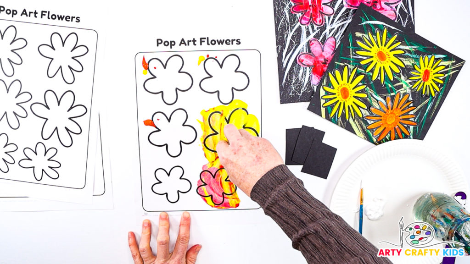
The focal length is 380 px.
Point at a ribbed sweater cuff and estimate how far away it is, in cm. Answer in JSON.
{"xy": [270, 184], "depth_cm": 49.0}
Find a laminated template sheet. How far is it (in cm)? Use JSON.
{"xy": [193, 125], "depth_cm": 60.5}
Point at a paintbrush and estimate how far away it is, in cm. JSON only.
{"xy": [360, 209], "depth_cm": 61.1}
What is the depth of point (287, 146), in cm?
61.3
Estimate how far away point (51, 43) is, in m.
0.593
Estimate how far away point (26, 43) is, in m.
0.594
